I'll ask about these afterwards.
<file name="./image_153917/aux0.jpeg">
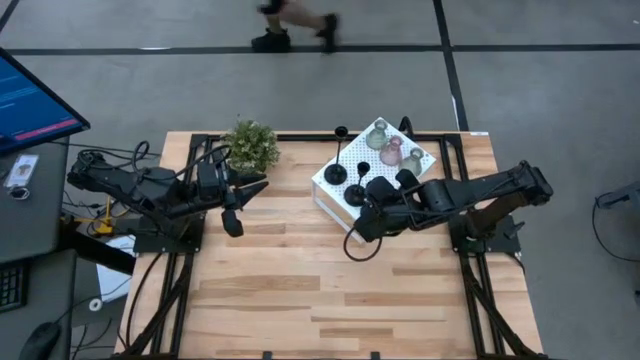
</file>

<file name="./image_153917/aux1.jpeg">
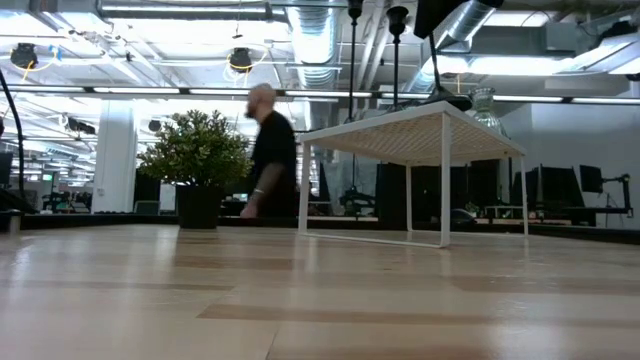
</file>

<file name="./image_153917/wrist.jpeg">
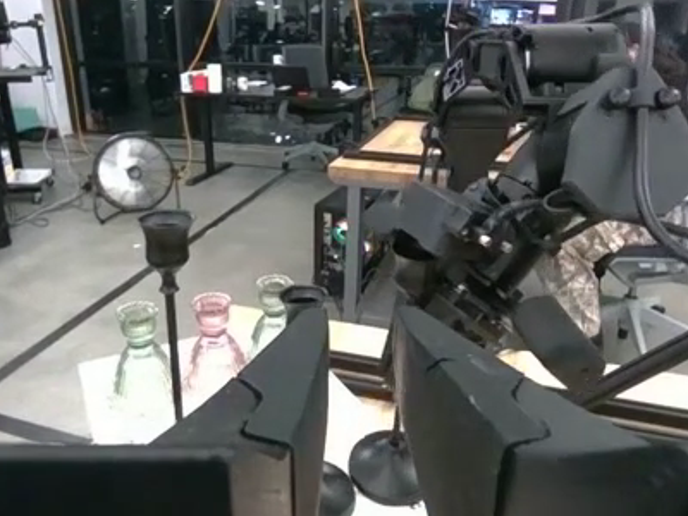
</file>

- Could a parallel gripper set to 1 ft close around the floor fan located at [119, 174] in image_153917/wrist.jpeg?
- Nope
